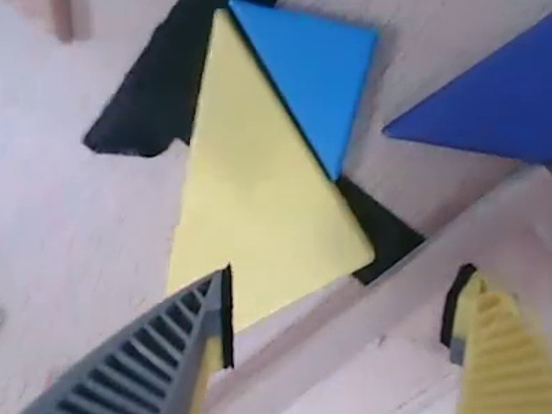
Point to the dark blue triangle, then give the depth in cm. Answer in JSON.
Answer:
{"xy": [551, 80], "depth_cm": 13.0}

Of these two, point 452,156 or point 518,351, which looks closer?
point 518,351

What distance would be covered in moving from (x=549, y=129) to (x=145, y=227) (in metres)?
0.10

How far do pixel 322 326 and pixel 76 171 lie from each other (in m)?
0.07

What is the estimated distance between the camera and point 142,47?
14.2cm

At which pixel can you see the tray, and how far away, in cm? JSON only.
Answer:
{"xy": [419, 286], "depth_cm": 14.6}

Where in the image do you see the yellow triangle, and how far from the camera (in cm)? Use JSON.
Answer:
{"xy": [252, 198], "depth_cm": 14.6}

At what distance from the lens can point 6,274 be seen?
0.538 feet

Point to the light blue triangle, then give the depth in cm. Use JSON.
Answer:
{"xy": [314, 77], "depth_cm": 13.5}

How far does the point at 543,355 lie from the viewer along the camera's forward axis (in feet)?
0.33

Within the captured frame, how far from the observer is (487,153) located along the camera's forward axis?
0.14 m

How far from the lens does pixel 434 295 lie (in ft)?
0.48

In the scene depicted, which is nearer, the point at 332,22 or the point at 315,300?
the point at 332,22

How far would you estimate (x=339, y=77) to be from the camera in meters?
0.13

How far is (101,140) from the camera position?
152 mm

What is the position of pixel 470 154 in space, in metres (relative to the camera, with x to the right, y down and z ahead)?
(0.043, -0.012, 0.139)

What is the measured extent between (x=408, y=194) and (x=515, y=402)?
0.06 m

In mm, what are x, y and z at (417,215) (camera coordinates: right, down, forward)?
(32, 2, 144)

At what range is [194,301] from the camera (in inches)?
4.46

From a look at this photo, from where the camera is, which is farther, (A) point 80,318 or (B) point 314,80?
(A) point 80,318

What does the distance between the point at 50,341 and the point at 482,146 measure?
120mm
